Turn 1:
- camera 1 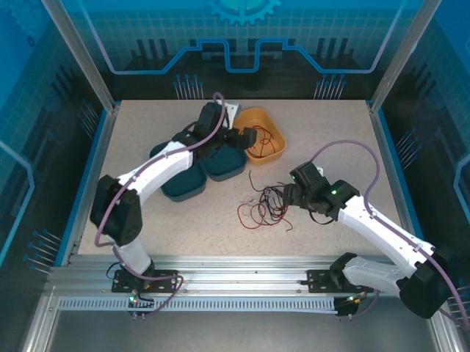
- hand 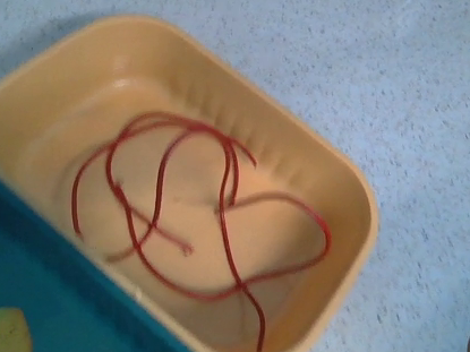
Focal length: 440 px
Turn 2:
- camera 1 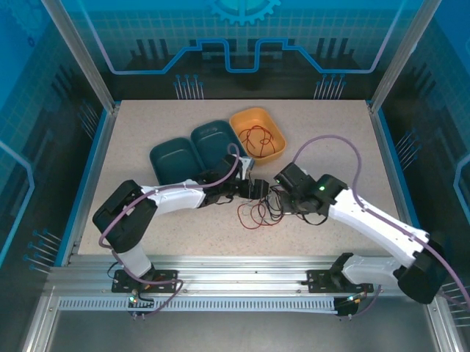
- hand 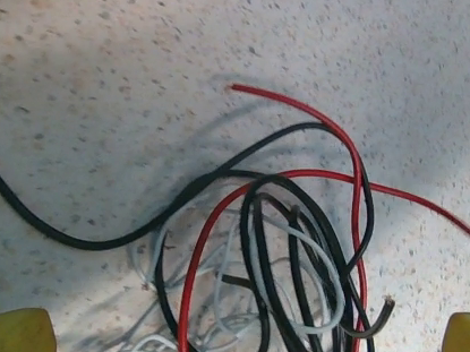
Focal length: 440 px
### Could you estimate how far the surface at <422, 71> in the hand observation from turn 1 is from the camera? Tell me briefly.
Approximately 46.1cm.

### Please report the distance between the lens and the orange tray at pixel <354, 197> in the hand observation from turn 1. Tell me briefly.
I'd estimate 30.1cm.

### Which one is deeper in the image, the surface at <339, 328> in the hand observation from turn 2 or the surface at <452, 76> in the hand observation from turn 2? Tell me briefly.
the surface at <452, 76> in the hand observation from turn 2

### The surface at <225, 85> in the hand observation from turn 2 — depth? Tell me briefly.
Depth: 20.3cm.

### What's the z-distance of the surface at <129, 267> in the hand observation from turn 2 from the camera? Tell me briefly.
16.4cm.

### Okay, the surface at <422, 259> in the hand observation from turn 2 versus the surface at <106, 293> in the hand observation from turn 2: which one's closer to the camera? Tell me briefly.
The surface at <106, 293> in the hand observation from turn 2 is closer.

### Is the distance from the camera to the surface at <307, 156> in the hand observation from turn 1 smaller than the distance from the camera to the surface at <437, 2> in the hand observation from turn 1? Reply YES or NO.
YES

